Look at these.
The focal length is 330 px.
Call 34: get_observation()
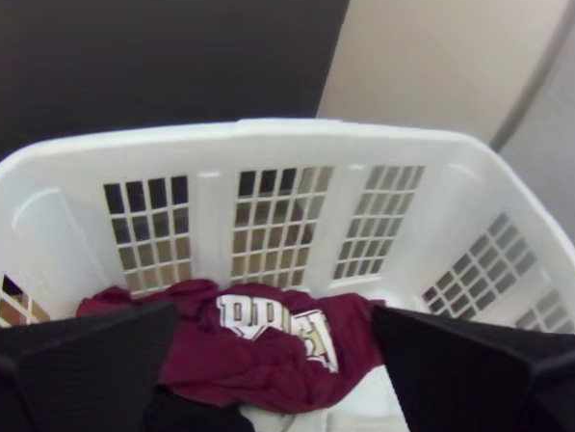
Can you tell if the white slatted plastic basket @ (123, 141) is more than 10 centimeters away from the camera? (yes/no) Yes.
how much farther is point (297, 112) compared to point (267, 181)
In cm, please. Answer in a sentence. I'd say 62.7 centimeters.
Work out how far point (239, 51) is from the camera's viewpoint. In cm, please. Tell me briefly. Approximately 72.8 centimeters.
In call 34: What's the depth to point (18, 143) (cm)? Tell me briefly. Depth: 59.5 centimeters.
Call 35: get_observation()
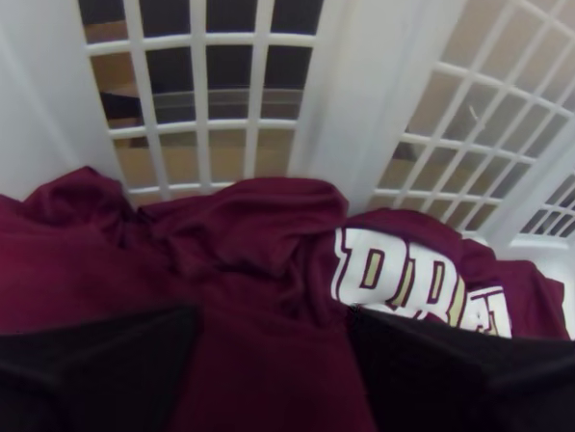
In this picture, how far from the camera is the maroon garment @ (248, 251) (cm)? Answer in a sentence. It's 15.4 centimeters away.
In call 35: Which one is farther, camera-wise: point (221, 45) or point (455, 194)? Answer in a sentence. I'd go with point (455, 194).
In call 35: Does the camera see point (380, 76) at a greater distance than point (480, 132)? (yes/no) No.
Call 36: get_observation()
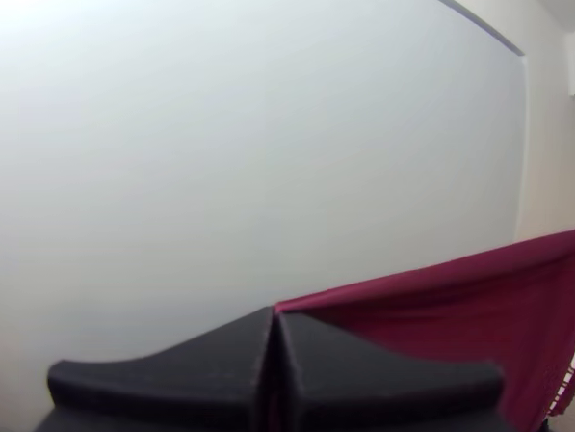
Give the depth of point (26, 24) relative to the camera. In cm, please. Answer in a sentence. That's 23.1 centimeters.
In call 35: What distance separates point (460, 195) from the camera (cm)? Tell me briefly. Close to 17.9 centimeters.
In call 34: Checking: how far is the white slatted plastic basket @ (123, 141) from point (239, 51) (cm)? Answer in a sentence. It's about 59.3 centimeters.
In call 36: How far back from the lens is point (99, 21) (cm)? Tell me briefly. Close to 27.1 centimeters.
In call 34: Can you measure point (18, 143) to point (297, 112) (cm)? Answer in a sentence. It comes to 78.0 centimeters.
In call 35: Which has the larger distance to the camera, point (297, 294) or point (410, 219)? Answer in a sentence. Point (410, 219), it's more distant.
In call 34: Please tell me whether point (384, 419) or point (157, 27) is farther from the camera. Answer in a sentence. I'd go with point (157, 27).
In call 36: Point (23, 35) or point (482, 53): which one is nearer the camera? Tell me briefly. Should be point (23, 35).
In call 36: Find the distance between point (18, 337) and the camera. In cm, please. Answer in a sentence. It's about 27.1 centimeters away.
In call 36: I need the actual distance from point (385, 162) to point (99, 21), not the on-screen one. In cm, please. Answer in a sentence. My estimate is 41.4 centimeters.
